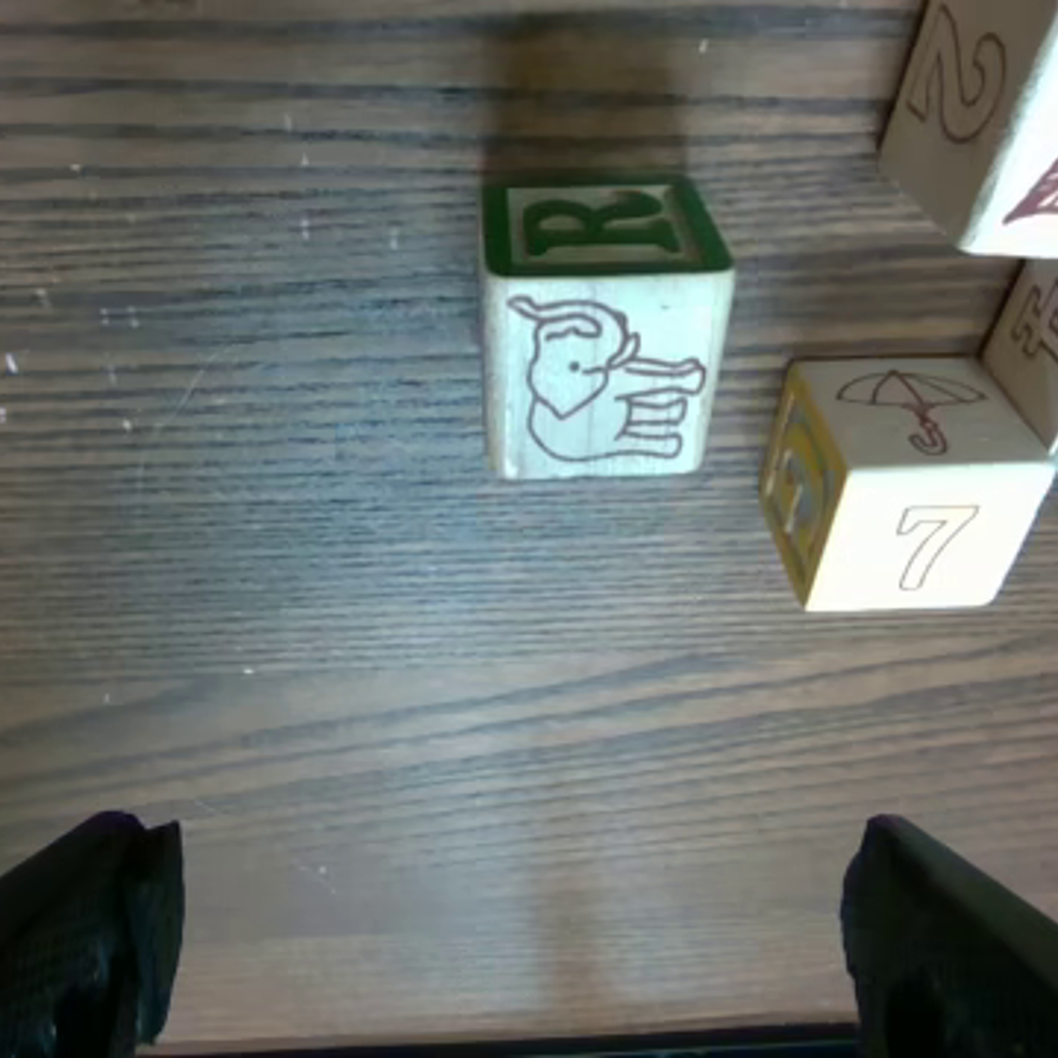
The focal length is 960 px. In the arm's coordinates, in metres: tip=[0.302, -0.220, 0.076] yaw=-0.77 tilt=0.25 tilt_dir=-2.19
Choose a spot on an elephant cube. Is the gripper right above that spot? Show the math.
Elephant cube: pixel (609, 274)
Spot straight below the gripper: (456, 407)
Error right in the image ≈ 0.018 m
Error up in the image ≈ 0.038 m
Image right, in the arm's axes = (cos(yaw), sin(yaw)) = (cos(-0.77), sin(-0.77)) = (0.718, -0.696)
Image up, in the arm's axes = (-sin(yaw), cos(yaw)) = (0.696, 0.718)
Move = error right · image right + error up · image up = 0.018 · (0.718, -0.696) + 0.038 · (0.696, 0.718) = (0.039, 0.015) m
Goal = tip + move = (0.302, -0.220) + (0.039, 0.015) = (0.341, -0.205) m
Distance to move = √(0.039² + 0.015²) = 0.042 m
Lined up (within 0.02 m)? 0.042 ≥ 0.02, so no
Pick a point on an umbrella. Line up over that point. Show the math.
Umbrella: pixel (883, 392)
Spot straight below the gripper: (456, 407)
Error right in the image ≈ 0.065 m
Error up in the image ≈ 0.010 m
Image right, in the arm's axes = (cos(yaw), sin(yaw)) = (cos(-0.77), sin(-0.77)) = (0.718, -0.696)
Image up, in the arm's axes = (-sin(yaw), cos(yaw)) = (0.696, 0.718)
Move = error right · image right + error up · image up = 0.065 · (0.718, -0.696) + 0.010 · (0.696, 0.718) = (0.054, -0.038) m
Goal = tip + move = (0.302, -0.220) + (0.054, -0.038) = (0.356, -0.258) m
Distance to move = √(0.054² + (-0.038)²) = 0.066 m
Lined up before moving (within 0.02 m)? 0.066 ≥ 0.02, so no
